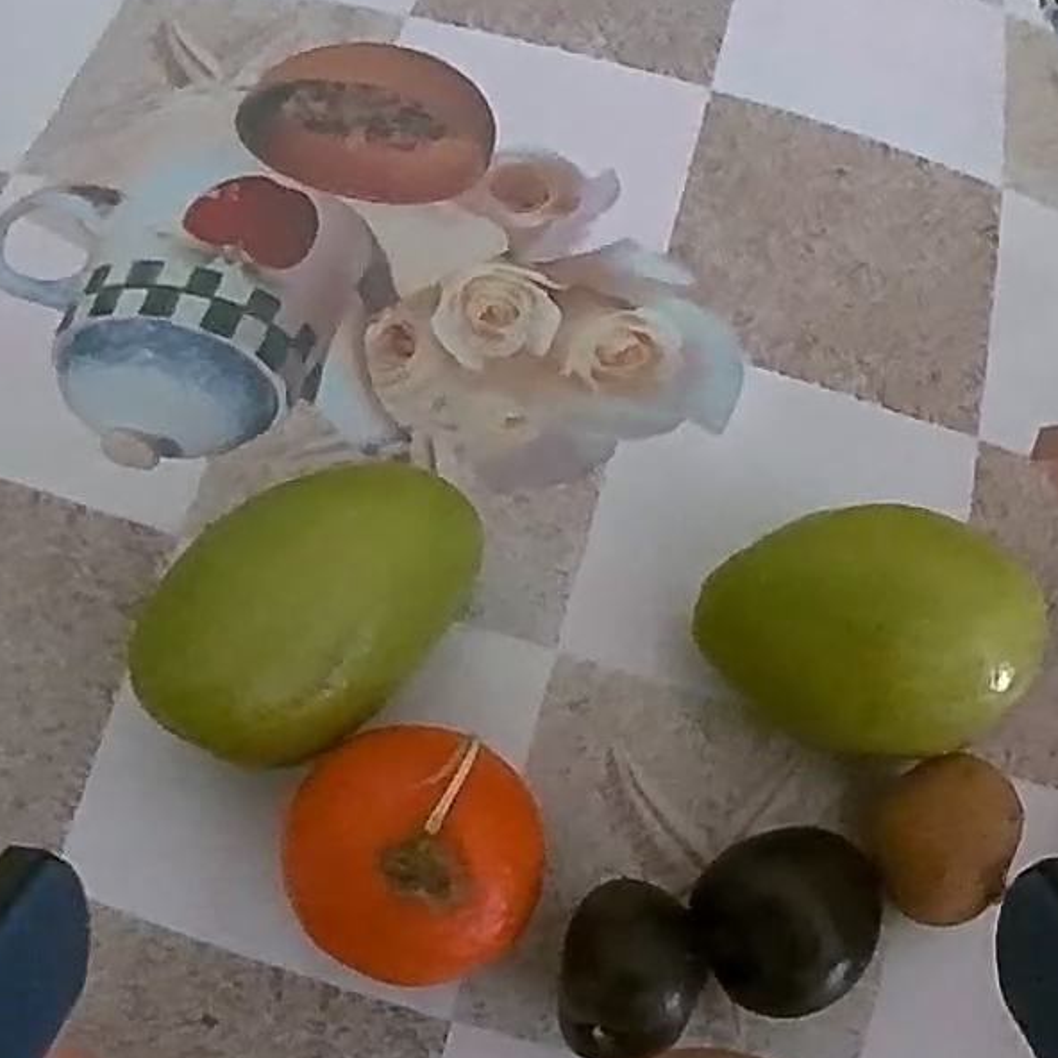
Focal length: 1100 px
Q1. Would you mind estimating how wide the orange near (410, 837) is, in centimeters?
A1. 3.4 cm

Q2. the depth at the small tan fruit near (946, 821), in centimeters?
A2. 14.8 cm

Q3. Could you estimate how far the bagged green fruit near (867, 628) is from the camera, in centimeters?
A3. 14.7 cm

